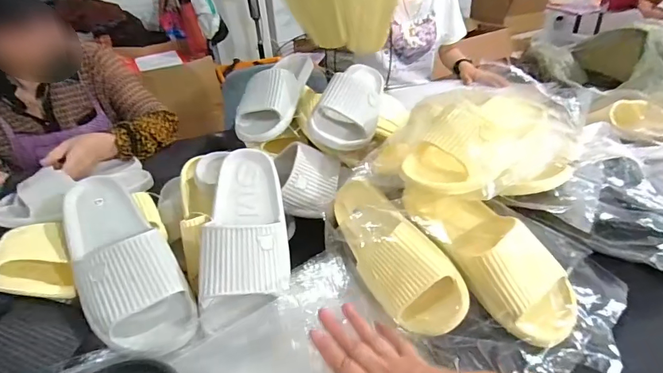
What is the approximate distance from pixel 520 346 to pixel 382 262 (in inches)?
6.94

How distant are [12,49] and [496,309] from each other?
1.053m

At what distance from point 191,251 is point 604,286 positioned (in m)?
0.515

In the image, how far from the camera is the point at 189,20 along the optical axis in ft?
8.177

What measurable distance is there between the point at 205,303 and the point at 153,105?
29.67 inches

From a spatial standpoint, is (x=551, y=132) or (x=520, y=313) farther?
(x=551, y=132)

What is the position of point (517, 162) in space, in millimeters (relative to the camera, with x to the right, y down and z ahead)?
(236, -30, 517)

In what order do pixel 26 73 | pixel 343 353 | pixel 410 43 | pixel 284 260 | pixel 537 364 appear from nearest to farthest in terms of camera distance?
1. pixel 343 353
2. pixel 537 364
3. pixel 284 260
4. pixel 26 73
5. pixel 410 43

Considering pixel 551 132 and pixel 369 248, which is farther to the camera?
pixel 551 132

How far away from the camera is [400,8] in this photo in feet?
4.164

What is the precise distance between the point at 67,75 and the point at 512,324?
1.058 meters

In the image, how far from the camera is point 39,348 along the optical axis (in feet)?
1.446

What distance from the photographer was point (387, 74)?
133.3 centimetres

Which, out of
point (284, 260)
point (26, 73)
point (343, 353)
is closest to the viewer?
point (343, 353)

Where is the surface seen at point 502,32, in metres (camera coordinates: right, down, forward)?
(0.979, -0.880, 2.328)

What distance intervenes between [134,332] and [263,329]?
0.144 m

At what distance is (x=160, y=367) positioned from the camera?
43.3cm

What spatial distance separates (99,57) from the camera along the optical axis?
98.8 centimetres

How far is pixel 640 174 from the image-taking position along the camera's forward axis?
1.791ft

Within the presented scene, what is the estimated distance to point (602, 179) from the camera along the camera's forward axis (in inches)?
21.19

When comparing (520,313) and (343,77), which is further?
(343,77)

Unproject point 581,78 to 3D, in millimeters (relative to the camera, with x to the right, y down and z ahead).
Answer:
(665, -287, 1083)

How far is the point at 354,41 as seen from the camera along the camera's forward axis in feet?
2.901
